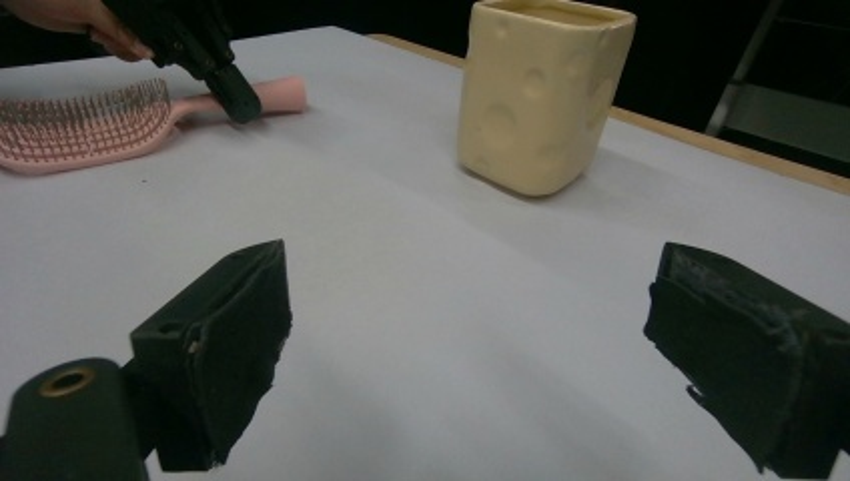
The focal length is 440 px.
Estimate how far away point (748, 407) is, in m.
0.070
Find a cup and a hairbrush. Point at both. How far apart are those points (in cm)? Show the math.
Cup: pixel (542, 91), depth ≈ 25.1 cm
Hairbrush: pixel (91, 125), depth ≈ 32.5 cm
Difference in the image plane ≈ 31.8 cm
Depth difference = 32.5 - 25.1 = 7.4 cm
Total distance = √(difference in the image plane² + depth difference²) = √(31.8² + 7.4²) = 32.6 cm
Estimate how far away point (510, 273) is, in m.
0.237
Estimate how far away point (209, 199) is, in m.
0.275
